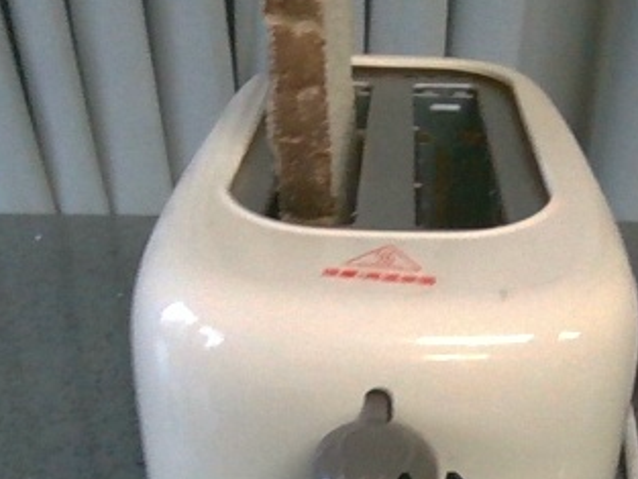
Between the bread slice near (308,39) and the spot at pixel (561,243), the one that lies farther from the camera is the bread slice near (308,39).
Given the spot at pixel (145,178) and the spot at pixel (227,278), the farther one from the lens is the spot at pixel (145,178).
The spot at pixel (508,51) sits 52 centimeters from the camera.
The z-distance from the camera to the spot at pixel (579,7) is 54 centimeters.
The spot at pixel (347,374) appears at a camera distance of 17 centimeters.
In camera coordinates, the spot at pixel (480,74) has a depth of 34 centimeters.
